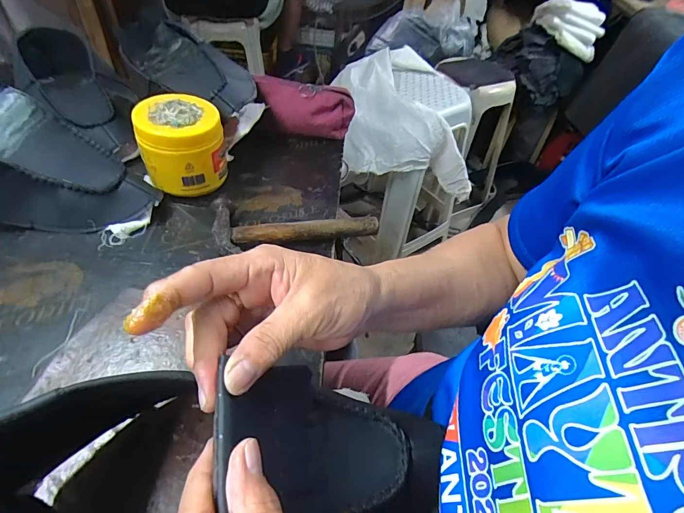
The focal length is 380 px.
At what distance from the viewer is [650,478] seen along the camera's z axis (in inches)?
5.74

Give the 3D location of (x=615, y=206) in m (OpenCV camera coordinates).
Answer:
(0.141, -0.026, 0.198)

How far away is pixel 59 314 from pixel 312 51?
6.706 ft

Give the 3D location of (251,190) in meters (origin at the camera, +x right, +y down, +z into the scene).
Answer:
(-0.118, -0.086, 0.501)

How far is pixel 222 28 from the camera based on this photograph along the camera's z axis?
1.494m

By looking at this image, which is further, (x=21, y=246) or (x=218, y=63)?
(x=218, y=63)

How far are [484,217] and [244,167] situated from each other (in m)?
1.332

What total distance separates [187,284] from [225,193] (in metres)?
0.322

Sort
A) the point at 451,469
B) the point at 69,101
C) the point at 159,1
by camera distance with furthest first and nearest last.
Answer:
the point at 159,1 > the point at 69,101 > the point at 451,469

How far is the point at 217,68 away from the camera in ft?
1.741

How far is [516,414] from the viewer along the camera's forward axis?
0.201 metres

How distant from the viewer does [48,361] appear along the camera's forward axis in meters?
0.305

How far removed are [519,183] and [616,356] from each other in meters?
1.731

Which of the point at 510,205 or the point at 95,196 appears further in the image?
the point at 510,205

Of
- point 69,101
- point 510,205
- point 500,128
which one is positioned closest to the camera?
point 69,101

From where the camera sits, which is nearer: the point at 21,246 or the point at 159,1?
the point at 21,246

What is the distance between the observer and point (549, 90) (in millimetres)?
1404

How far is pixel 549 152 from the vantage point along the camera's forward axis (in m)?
1.690

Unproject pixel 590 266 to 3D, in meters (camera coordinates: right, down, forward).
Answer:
(0.131, 0.006, 0.203)

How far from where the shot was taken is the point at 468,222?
1.616m

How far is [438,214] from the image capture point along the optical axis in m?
1.501

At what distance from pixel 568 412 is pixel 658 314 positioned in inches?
2.30

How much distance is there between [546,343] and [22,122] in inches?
20.76
